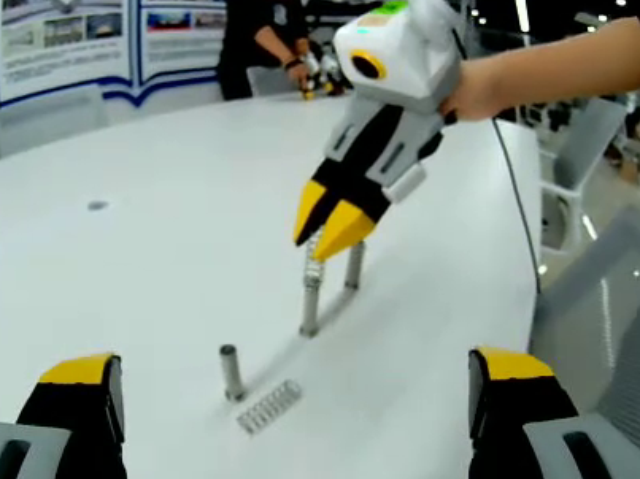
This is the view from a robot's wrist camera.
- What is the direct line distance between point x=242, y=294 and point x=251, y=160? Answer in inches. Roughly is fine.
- around 16 in
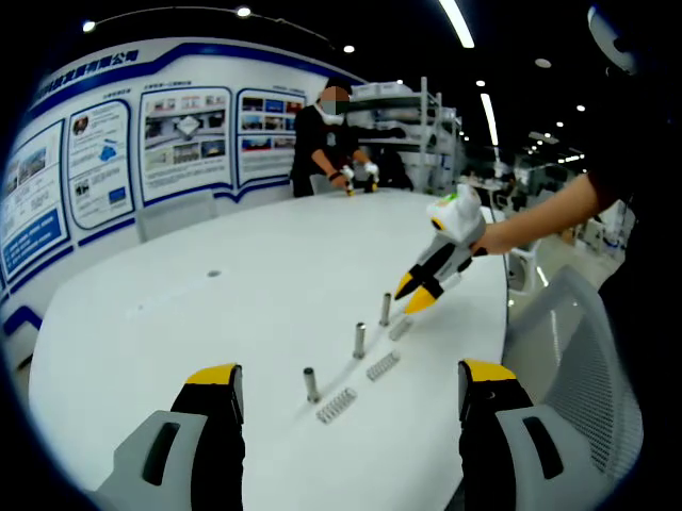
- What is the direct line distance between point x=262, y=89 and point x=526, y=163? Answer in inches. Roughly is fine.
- around 205 in
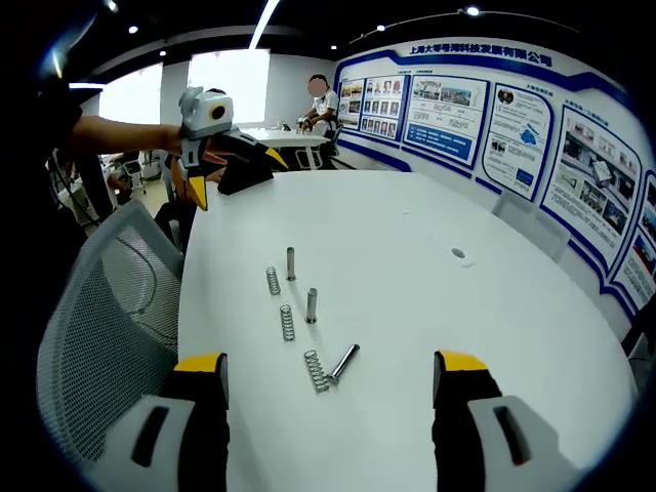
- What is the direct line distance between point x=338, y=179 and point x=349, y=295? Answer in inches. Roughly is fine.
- around 24 in
